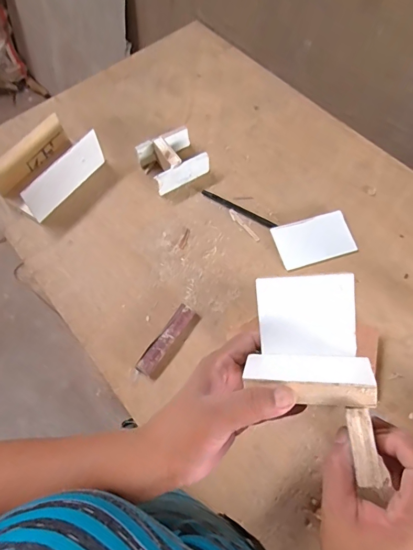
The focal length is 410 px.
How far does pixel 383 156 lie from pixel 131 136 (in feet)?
1.307

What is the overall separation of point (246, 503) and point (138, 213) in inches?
15.72

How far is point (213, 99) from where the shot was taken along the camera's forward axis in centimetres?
69.5

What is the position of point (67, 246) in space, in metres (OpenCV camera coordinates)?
(-0.198, -0.041, 0.576)

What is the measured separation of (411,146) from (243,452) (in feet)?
2.111

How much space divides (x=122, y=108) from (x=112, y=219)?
0.753 feet

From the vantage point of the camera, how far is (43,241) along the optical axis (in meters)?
0.584

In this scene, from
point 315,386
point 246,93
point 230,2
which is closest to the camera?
point 315,386

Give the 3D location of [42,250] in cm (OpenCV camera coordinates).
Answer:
(-23.2, -3.5, 57.5)

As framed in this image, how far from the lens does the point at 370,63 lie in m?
0.746

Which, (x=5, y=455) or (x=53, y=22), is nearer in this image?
(x=5, y=455)

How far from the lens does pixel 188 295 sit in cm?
53.0

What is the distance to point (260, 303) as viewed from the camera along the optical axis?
12.33 inches

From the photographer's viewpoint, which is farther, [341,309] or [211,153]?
[211,153]

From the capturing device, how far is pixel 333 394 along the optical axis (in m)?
0.273

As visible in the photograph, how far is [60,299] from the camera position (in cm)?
53.5

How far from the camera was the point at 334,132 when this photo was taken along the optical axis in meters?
0.642

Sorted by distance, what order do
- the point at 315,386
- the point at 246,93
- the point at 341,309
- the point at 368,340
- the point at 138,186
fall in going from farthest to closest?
the point at 246,93
the point at 138,186
the point at 368,340
the point at 341,309
the point at 315,386

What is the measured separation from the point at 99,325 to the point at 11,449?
0.207m

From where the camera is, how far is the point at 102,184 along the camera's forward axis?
62.7cm

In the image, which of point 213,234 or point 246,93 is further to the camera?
point 246,93

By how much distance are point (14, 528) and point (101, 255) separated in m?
0.382

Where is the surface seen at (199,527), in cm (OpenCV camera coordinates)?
(-0.5, 20.9, 33.5)
